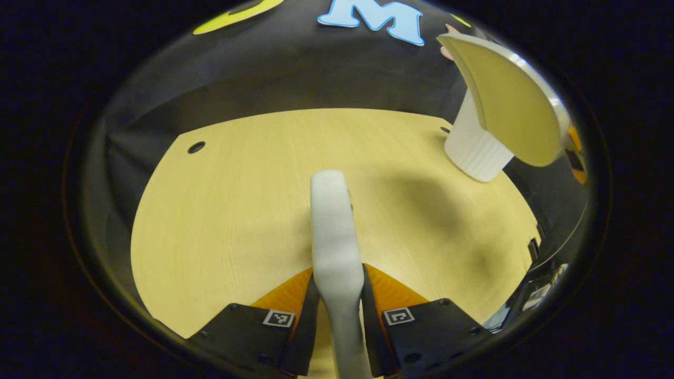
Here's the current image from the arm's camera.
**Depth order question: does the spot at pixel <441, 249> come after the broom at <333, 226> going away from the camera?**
Yes.

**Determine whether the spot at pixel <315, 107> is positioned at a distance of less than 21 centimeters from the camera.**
No.

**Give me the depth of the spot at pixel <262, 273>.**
16.3 centimeters.

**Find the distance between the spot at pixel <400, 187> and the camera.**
27.0 centimeters.

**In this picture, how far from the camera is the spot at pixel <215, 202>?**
21.2 centimeters.

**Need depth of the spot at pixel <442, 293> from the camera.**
15.5 centimeters.

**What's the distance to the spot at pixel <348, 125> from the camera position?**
38.8 centimeters.

